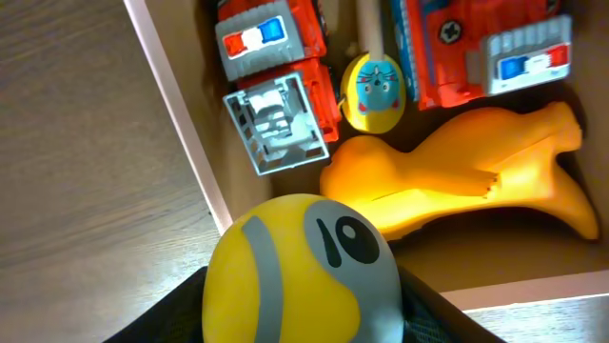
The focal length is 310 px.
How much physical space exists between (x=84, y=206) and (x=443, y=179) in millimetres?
301

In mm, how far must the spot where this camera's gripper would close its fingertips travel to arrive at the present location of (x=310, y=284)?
28

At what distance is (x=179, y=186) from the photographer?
261mm

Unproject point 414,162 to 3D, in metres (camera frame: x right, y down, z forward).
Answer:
(0.063, -0.006, 0.178)

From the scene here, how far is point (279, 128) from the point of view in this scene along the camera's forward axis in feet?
0.475

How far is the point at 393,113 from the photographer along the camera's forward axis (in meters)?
0.201

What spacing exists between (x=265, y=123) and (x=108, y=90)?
170mm

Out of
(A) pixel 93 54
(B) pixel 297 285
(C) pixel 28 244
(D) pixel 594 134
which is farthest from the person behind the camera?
(C) pixel 28 244

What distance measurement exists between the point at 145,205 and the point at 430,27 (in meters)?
0.257

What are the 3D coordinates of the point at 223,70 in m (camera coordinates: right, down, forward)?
(-0.050, -0.062, 0.188)

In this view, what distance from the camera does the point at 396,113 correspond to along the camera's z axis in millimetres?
202

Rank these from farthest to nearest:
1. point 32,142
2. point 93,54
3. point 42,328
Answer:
point 42,328, point 32,142, point 93,54

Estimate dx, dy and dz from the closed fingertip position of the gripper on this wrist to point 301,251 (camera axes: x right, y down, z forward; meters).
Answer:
(0.000, -0.015, -0.023)

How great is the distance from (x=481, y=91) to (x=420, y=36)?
0.048m

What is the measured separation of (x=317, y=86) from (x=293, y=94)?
0.093ft

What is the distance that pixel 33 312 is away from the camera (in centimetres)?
33.6

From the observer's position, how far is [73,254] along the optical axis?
0.301 metres

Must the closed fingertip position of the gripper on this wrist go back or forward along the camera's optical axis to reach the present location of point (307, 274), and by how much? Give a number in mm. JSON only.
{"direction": "back", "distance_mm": 26}

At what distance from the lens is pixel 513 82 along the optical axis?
0.128 m

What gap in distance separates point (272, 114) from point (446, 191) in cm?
9.7

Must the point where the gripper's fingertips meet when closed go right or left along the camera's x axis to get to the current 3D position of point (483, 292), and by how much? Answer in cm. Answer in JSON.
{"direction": "right", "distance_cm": 9.2}

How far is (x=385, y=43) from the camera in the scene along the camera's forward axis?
0.199 m

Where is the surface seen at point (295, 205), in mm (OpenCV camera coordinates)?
(-3, 9, 84)

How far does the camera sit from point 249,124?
0.504ft

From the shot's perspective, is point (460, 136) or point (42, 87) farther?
point (42, 87)

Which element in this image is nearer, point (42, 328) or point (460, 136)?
point (460, 136)
